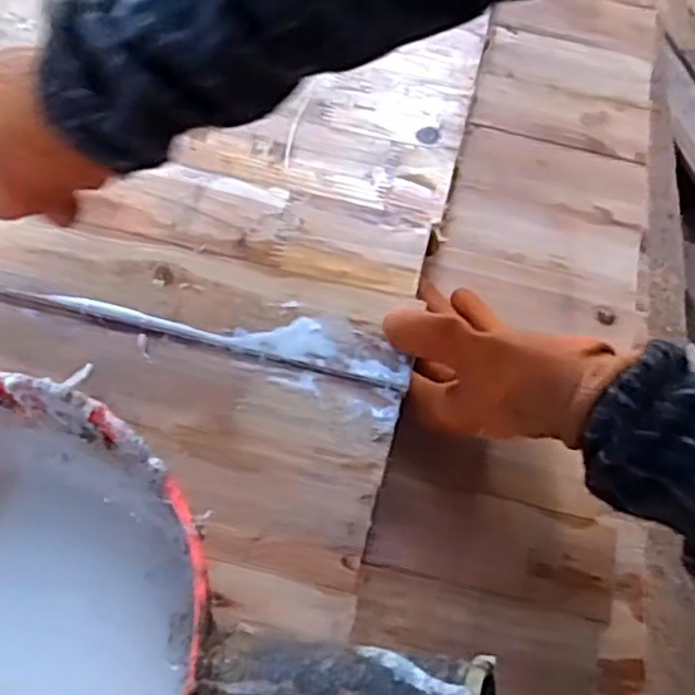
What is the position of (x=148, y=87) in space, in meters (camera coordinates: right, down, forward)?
(-0.087, -0.114, 0.329)

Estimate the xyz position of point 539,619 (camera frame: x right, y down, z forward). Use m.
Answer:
(0.115, 0.163, 0.436)

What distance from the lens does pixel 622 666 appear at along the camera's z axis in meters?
0.501

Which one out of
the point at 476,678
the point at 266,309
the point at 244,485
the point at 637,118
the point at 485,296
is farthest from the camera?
the point at 637,118

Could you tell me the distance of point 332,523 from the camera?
397 mm

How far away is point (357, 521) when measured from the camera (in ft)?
1.302

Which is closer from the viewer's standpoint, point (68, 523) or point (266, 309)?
point (68, 523)

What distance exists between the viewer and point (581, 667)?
427 millimetres

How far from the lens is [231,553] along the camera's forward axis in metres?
0.388

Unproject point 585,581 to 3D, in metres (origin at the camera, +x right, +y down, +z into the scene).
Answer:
(0.146, 0.143, 0.446)

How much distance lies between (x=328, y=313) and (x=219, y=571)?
0.161 metres

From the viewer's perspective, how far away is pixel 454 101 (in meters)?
0.522

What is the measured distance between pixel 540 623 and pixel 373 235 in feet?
0.848

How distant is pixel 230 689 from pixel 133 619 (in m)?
0.106

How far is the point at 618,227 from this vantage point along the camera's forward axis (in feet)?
1.837

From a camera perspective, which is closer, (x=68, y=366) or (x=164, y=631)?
(x=164, y=631)

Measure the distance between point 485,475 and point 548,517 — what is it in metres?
0.047

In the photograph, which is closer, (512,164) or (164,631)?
(164,631)

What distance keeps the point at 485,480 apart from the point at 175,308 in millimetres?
222

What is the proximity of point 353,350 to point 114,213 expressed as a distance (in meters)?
0.177

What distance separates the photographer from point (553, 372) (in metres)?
0.377

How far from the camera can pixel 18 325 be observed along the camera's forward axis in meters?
0.442

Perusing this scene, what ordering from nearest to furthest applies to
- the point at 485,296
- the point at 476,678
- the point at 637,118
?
the point at 476,678 < the point at 485,296 < the point at 637,118
